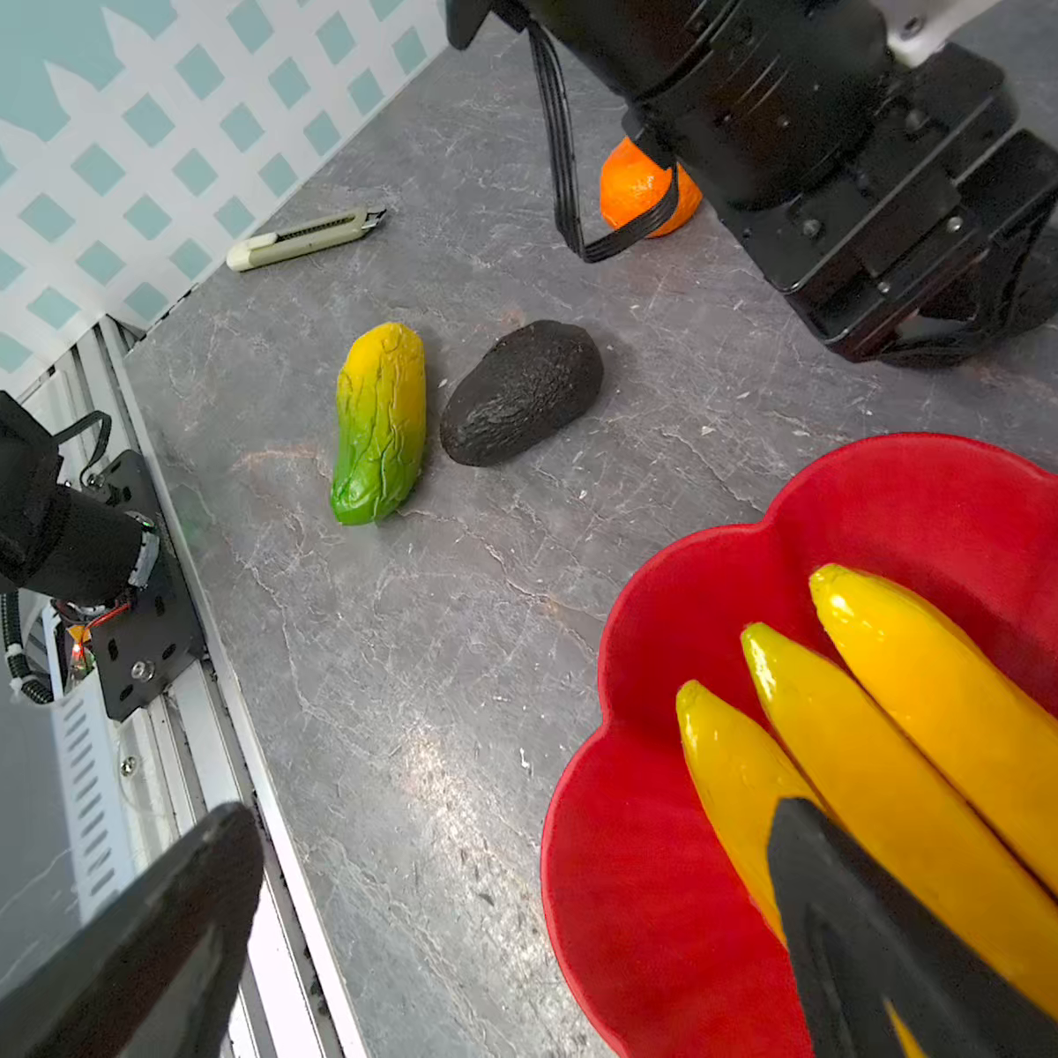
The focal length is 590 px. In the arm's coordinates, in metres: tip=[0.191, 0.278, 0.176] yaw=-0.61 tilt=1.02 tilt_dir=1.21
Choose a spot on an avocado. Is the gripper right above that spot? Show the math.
Avocado: pixel (532, 387)
Where the gripper would land: (659, 850)
Offset right in the image ≈ -0.034 m
Offset up in the image ≈ 0.188 m
Image right, in the arm's axes = (cos(yaw), sin(yaw)) = (cos(-0.61), sin(-0.61)) = (0.820, -0.573)
Image up, in the arm's axes = (-sin(yaw), cos(yaw)) = (0.573, 0.820)
Move = offset right * image right + offset up * image up = -0.034 * (0.820, -0.573) + 0.188 * (0.573, 0.820) = (0.080, 0.174) m
Goal = tip + move = (0.191, 0.278) + (0.080, 0.174) = (0.271, 0.452) m
Distance to move = sqrt(0.080^2 + 0.174^2) = 0.192 m
Lined up (within 0.02 m)? 0.192 >= 0.02, so no
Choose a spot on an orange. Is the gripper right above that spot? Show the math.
Orange: pixel (631, 178)
Where the gripper would land: (659, 850)
Offset right in the image ≈ 0.028 m, after correcting for the viewing angle (in raw pixels, the point is left of the landing spot)
Offset up in the image ≈ 0.307 m
Image right, in the arm's axes = (cos(yaw), sin(yaw)) = (cos(-0.61), sin(-0.61)) = (0.820, -0.573)
Image up, in the arm's axes = (-sin(yaw), cos(yaw)) = (0.573, 0.820)
Move = offset right * image right + offset up * image up = 0.028 * (0.820, -0.573) + 0.307 * (0.573, 0.820) = (0.199, 0.236) m
Goal = tip + move = (0.191, 0.278) + (0.199, 0.236) = (0.390, 0.514) m
Distance to move = sqrt(0.199^2 + 0.236^2) = 0.309 m
Lined up (within 0.02 m)? 0.309 >= 0.02, so no
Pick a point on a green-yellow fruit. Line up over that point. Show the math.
Green-yellow fruit: pixel (379, 387)
Where the gripper would land: (659, 850)
Offset right in the image ≈ -0.125 m
Offset up in the image ≈ 0.216 m
Image right, in the arm's axes = (cos(yaw), sin(yaw)) = (cos(-0.61), sin(-0.61)) = (0.820, -0.573)
Image up, in the arm's axes = (-sin(yaw), cos(yaw)) = (0.573, 0.820)
Move = offset right * image right + offset up * image up = -0.125 * (0.820, -0.573) + 0.216 * (0.573, 0.820) = (0.021, 0.249) m
Goal = tip + move = (0.191, 0.278) + (0.021, 0.249) = (0.212, 0.527) m
Distance to move = sqrt(0.021^2 + 0.249^2) = 0.250 m
Lined up already (within 0.02 m)? 0.250 >= 0.02, so no
